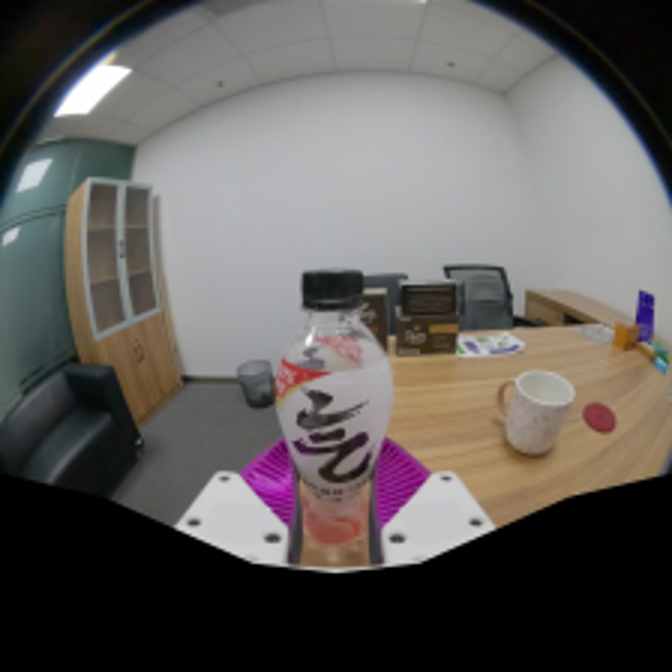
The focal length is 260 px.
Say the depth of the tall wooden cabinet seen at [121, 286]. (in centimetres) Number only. 138.1
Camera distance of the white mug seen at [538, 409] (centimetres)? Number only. 21.4
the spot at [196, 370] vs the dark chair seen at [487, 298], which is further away spot at [196, 370]
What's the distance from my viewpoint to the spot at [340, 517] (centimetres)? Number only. 12.8
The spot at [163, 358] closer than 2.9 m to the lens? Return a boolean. true
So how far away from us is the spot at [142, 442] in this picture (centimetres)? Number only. 113.9
